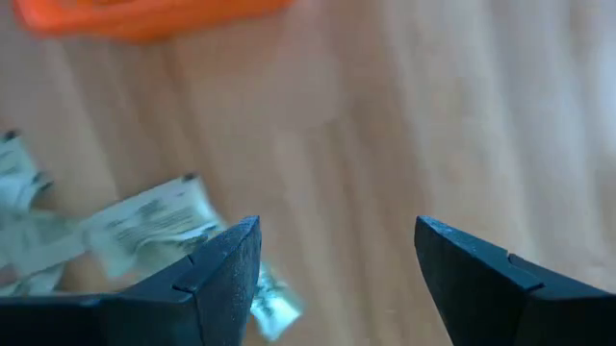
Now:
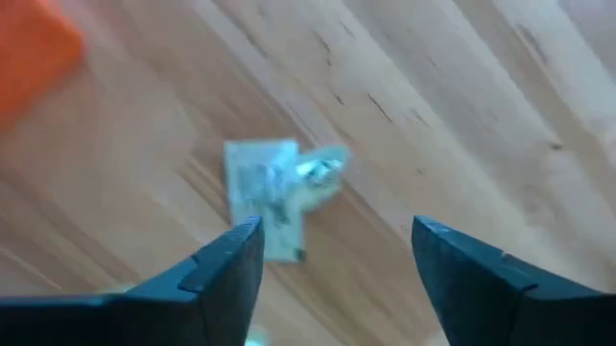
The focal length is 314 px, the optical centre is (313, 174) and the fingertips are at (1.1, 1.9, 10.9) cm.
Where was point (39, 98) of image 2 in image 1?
[236, 19]
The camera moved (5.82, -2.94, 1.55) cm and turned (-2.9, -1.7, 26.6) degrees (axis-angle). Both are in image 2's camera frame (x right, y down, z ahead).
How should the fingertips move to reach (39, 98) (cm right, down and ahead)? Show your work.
In image 1: (236, 19)
Lens distortion: small
Without the rotation = (236, 19) rotated by (2.9, 1.7, -26.6) degrees = (178, 51)
Shift in x = 178 − 39 = 139 px
Pixels from centre = 178 − 313 = -135 px
Depth = (focal length × move right − pixels from centre × move ahead) / shift = (314 × 5.82 − (-135) × 1.55) / 139 = (1827.48 − (-209.25)) / 139 = 2036.73 / 139 = 14.7 cm
Right of the camera ≈ -13.0 cm
Down from the camera ≈ -3.6 cm
From the fingertips = (right, down, depth) − fingertips = (-13.0, -3.6, 14.7) − (1.1, 1.9, 10.9) = (-14.1, -5.5, 3.8) cm
Would closing now pinch that exact spot? no
